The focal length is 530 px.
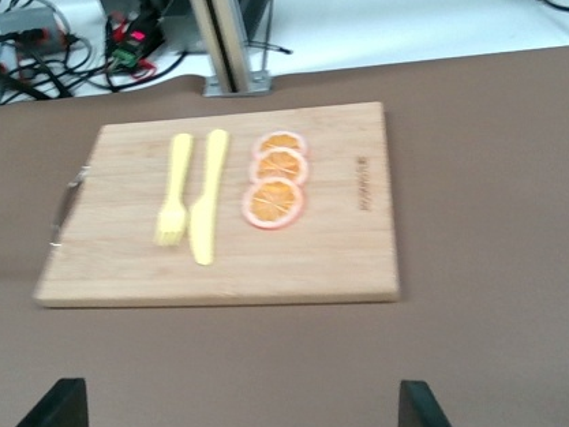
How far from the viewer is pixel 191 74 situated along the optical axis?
67.0 cm

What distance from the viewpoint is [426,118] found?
57.4cm

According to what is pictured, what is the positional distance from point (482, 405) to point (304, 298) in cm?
15.7

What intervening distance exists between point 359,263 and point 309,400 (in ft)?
0.396

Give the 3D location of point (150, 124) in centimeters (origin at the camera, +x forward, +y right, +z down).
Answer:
(61.6, -15.7, -10.4)

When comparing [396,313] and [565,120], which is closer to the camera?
[396,313]

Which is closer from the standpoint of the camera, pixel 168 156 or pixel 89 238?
pixel 89 238

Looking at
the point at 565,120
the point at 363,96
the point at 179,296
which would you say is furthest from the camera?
the point at 363,96

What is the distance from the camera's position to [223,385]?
419 millimetres

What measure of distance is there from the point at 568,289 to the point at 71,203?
0.491 metres

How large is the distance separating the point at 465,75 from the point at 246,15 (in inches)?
11.67

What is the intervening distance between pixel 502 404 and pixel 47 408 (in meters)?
0.339

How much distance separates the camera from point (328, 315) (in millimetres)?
444

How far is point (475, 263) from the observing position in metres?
0.453

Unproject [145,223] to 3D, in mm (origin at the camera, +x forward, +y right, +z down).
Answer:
(521, -138, 9)

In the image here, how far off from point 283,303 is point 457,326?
143 mm

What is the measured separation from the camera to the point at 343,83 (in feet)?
2.074

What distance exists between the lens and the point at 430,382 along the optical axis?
1.296 ft

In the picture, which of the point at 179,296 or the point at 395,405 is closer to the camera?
the point at 395,405

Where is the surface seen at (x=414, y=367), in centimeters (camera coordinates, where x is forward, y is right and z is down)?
(40.4, 9.9, 11.7)

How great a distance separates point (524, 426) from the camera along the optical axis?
14.42 inches

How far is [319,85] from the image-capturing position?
2.090 ft

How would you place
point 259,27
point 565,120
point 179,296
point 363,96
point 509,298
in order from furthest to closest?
point 259,27 → point 363,96 → point 565,120 → point 179,296 → point 509,298
